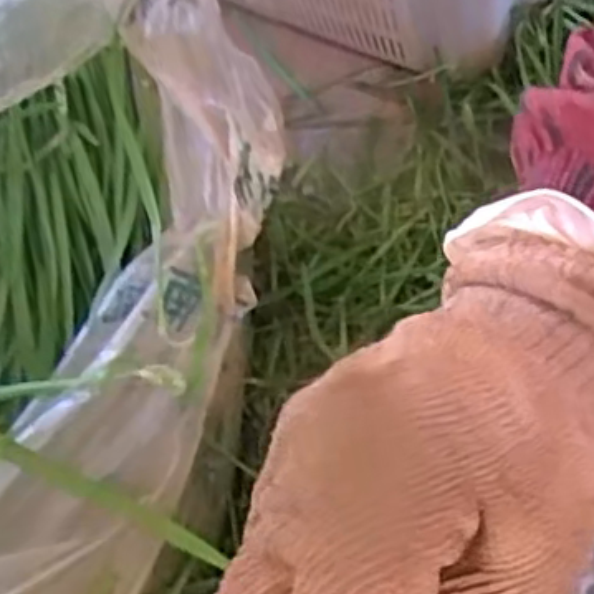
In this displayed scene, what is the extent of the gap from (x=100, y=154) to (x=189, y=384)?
0.612 feet

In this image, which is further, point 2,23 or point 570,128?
point 2,23

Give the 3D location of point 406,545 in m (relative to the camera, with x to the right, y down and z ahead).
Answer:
(0.023, 0.051, 0.205)

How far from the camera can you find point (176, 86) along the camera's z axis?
1.747 ft

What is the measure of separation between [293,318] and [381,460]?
24.76 inches

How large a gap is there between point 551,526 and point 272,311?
0.64 metres

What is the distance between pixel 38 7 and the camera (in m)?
0.54

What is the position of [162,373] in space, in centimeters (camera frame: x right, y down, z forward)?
(-6.3, 3.5, 47.8)

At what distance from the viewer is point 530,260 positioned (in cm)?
24.8

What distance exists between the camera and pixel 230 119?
0.52 meters

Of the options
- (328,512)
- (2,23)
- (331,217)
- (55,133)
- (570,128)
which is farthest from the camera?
(331,217)

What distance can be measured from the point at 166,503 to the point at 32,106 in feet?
0.86

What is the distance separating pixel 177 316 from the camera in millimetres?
506

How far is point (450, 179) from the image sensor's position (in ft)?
2.97

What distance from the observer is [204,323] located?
1.639 feet

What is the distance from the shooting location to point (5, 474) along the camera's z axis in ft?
1.55

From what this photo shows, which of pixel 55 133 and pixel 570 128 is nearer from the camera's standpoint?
pixel 570 128

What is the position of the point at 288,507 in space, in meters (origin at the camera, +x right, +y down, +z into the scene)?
(-0.001, 0.046, 0.223)

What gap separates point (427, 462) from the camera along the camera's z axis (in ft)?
0.69

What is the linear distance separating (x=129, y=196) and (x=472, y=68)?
1.589 ft

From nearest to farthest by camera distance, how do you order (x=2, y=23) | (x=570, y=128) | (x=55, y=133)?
(x=570, y=128) → (x=2, y=23) → (x=55, y=133)

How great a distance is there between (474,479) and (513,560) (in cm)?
2.4

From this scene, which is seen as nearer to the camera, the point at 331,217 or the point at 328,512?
the point at 328,512
